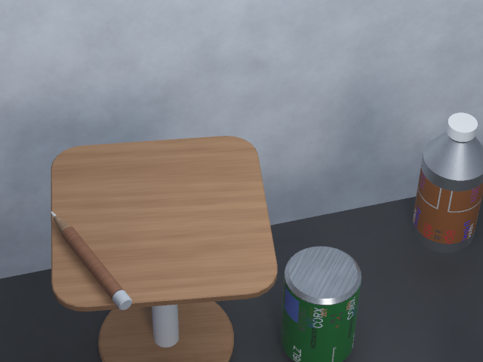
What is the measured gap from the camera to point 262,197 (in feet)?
3.77

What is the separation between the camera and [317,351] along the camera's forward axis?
121.9 centimetres

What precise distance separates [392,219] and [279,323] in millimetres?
197

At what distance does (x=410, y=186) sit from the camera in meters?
1.91

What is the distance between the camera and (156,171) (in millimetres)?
1171

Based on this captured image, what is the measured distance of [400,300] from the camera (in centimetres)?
130.9

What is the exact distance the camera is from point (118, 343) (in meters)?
1.25

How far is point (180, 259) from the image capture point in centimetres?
109.4

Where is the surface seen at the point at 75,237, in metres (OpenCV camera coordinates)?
(-0.147, 0.050, 1.094)

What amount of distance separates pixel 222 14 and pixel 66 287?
60.4 cm

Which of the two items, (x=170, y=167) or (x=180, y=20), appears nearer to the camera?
(x=170, y=167)

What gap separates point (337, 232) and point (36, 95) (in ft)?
1.50

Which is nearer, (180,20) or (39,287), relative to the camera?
(39,287)

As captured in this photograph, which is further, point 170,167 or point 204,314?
point 204,314

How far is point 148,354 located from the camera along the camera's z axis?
49.05 inches

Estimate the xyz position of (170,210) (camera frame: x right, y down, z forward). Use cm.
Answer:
(-6.5, 2.7, 113.5)

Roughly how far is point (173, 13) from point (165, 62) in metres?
0.08

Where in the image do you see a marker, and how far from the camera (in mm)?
[93,265], 1072 mm
